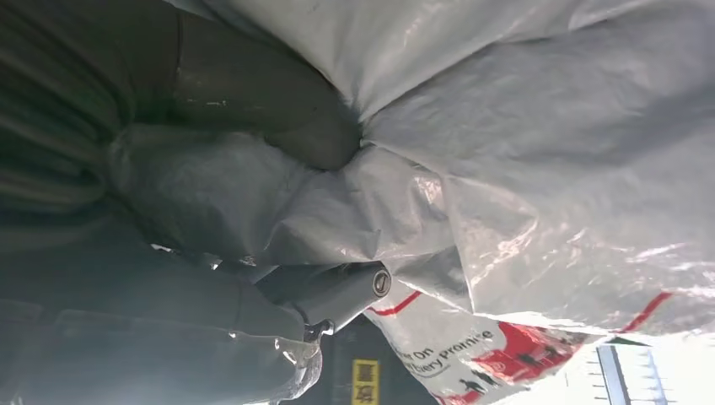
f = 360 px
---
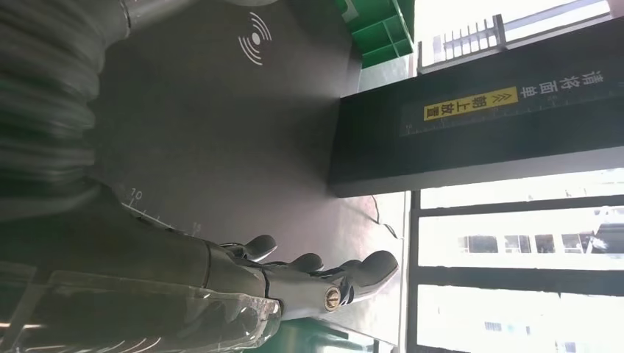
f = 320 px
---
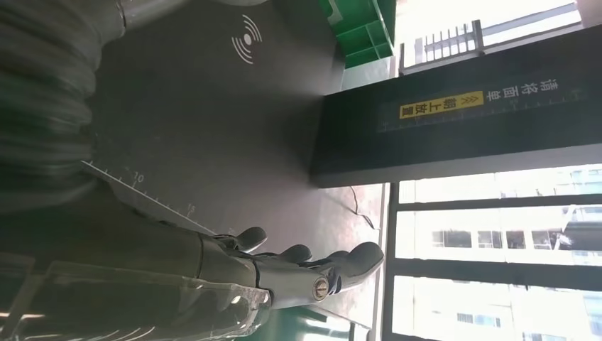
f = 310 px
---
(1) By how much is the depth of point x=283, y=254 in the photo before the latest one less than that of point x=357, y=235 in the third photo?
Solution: 26.2 centimetres.
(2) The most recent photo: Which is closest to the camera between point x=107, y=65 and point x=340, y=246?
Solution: Point x=107, y=65.
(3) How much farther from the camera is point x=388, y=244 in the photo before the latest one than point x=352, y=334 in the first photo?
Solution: 31.6 centimetres.
